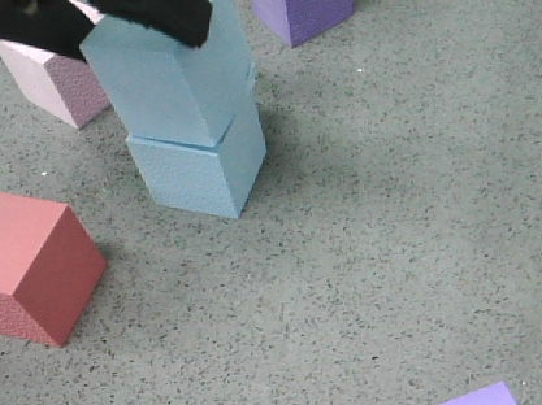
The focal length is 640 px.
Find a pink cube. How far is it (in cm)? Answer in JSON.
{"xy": [16, 262], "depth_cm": 33.9}
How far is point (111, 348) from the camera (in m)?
0.376
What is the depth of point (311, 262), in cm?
39.4
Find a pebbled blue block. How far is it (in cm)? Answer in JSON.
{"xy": [174, 91], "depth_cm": 33.1}
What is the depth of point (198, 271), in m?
0.398
